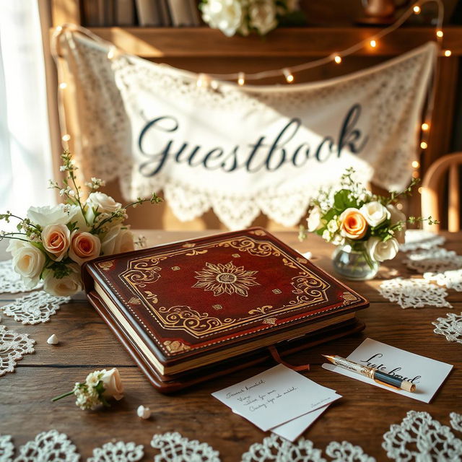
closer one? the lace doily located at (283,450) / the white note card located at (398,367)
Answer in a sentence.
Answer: Depth-wise, of the lace doily located at (283,450) and the white note card located at (398,367), the nearer is the lace doily.
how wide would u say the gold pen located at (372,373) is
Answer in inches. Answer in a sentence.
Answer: Width-wise, the gold pen located at (372,373) comes in at 0.5 inches.
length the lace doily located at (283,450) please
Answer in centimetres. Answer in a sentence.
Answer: A ruler laid along the lace doily located at (283,450) would read about 8.1 centimetres.
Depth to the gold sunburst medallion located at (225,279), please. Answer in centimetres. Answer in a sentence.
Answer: In camera coordinates, the gold sunburst medallion located at (225,279) has a depth of 104.7 centimetres.
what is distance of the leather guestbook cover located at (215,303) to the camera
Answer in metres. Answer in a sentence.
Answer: From where the picture was taken, the leather guestbook cover located at (215,303) is about 0.991 metres away.
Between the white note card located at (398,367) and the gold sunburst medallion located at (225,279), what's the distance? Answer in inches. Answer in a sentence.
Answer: distance from the white note card located at (398,367) to the gold sunburst medallion located at (225,279) is roughly 9.5 inches
